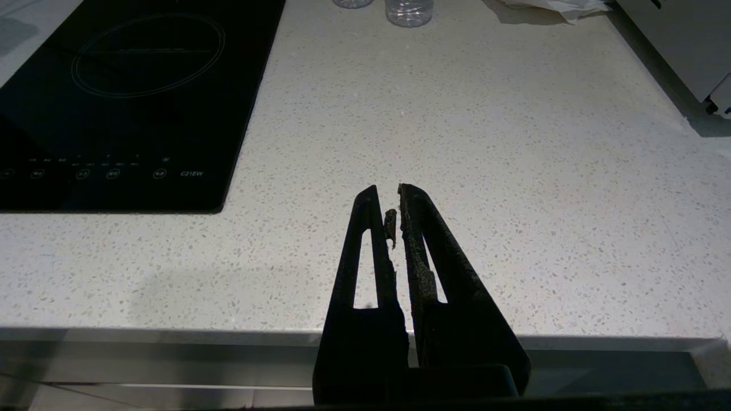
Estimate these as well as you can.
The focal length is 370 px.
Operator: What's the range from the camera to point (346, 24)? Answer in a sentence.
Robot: The distance from the camera to point (346, 24) comes out to 50.1 cm.
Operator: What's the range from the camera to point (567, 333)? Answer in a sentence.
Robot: The distance from the camera to point (567, 333) comes out to 26.1 cm.
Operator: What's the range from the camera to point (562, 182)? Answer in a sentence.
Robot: The distance from the camera to point (562, 182) comes out to 33.6 cm.
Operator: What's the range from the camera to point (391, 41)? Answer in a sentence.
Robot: The distance from the camera to point (391, 41) comes out to 47.4 cm.
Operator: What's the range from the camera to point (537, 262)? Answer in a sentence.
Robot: The distance from the camera to point (537, 262) comes out to 29.2 cm.
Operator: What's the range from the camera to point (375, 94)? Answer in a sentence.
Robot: The distance from the camera to point (375, 94) comes out to 41.2 cm.
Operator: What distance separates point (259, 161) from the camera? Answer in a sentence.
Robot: The distance from the camera to point (259, 161) is 35.6 cm.
